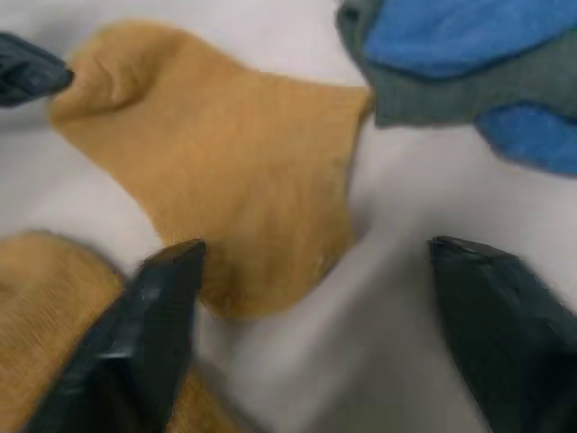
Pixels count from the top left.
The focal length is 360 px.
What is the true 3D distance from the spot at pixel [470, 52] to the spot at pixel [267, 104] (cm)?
7.0 cm
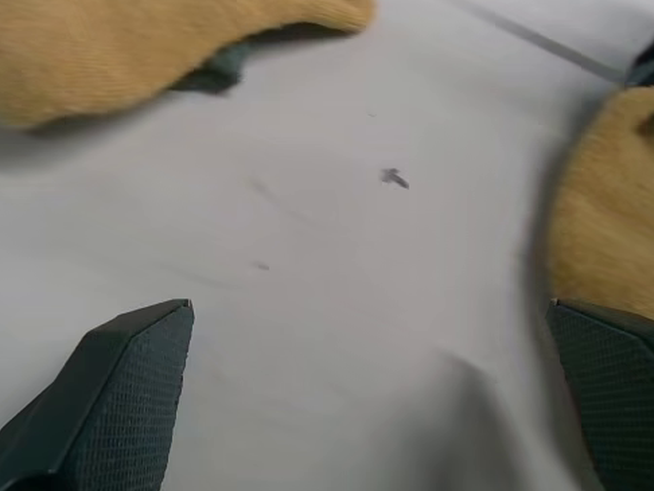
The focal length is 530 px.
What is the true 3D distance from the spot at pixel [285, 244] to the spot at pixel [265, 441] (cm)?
4.5 cm
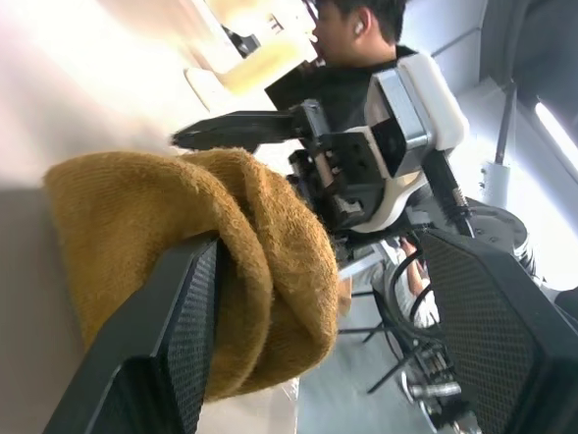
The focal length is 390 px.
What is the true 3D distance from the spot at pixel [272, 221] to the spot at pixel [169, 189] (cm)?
3.2 cm
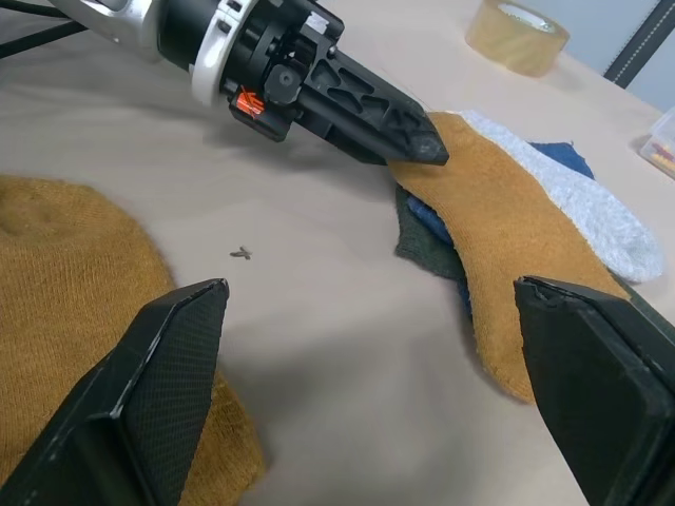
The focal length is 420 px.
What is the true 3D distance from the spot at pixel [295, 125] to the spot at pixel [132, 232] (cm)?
12.5 cm
